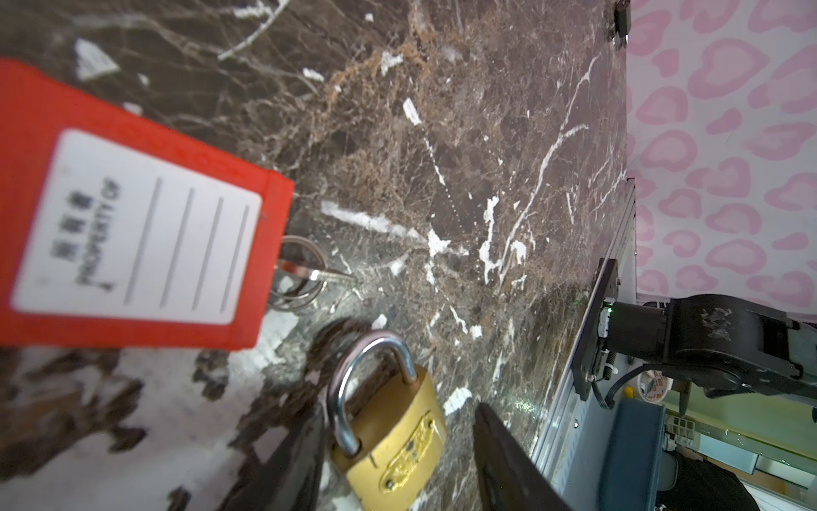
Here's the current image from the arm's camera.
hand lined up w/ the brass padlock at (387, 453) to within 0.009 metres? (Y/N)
N.

